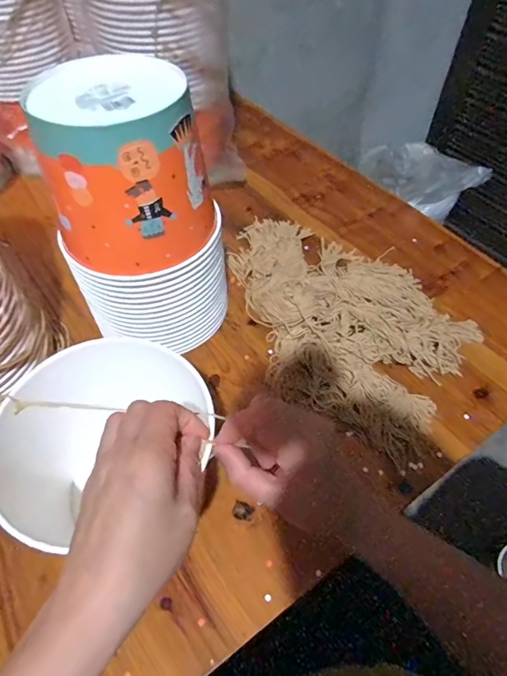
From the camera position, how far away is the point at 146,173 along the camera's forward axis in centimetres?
33.7

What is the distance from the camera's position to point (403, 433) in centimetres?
44.1

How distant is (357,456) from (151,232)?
0.29 m

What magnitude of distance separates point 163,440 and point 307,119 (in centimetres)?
129.5

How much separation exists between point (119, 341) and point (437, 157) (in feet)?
3.85

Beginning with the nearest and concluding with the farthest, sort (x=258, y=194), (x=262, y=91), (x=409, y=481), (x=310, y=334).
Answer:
(x=409, y=481) → (x=310, y=334) → (x=258, y=194) → (x=262, y=91)

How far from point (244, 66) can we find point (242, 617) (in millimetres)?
1329

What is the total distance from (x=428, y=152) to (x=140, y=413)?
4.041ft

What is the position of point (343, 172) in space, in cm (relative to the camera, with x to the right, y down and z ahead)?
(14.9, -27.5, 71.4)

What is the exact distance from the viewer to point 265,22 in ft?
3.73

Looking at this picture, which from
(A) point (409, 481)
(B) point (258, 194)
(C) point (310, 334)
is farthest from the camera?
(B) point (258, 194)

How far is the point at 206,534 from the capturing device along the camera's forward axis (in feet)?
1.29

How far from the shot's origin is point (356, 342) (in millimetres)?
483

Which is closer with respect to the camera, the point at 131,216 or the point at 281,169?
the point at 131,216

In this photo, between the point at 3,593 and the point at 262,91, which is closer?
the point at 3,593

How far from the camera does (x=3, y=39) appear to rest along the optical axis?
0.56 metres

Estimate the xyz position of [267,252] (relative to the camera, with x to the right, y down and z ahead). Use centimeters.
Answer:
(1.9, -11.7, 58.6)

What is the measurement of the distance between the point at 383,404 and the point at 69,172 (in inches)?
14.34

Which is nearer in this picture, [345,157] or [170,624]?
[170,624]

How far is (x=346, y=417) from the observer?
447 millimetres

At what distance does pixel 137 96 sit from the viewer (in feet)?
1.16

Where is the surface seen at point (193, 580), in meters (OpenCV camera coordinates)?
(-0.052, 0.211, 0.375)

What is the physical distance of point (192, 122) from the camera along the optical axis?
36.1 cm
